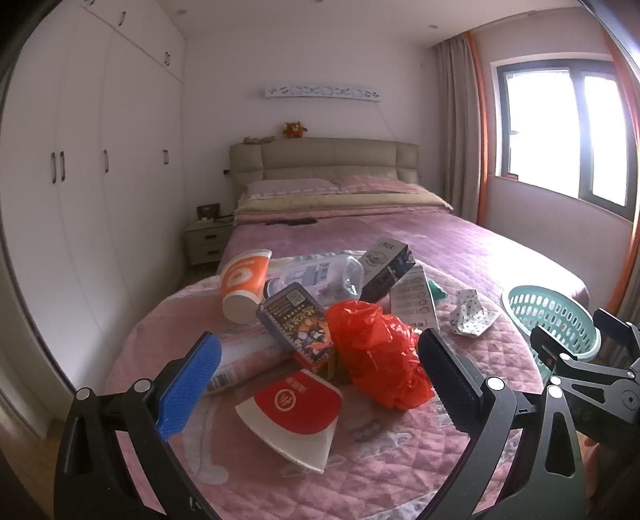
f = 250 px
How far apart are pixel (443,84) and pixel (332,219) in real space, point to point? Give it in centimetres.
230.6
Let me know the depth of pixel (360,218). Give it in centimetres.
167.6
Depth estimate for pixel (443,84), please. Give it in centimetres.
204.8
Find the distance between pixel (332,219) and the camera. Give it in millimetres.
1665
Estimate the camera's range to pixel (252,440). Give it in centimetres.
17.3
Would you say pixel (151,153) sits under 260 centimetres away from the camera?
yes
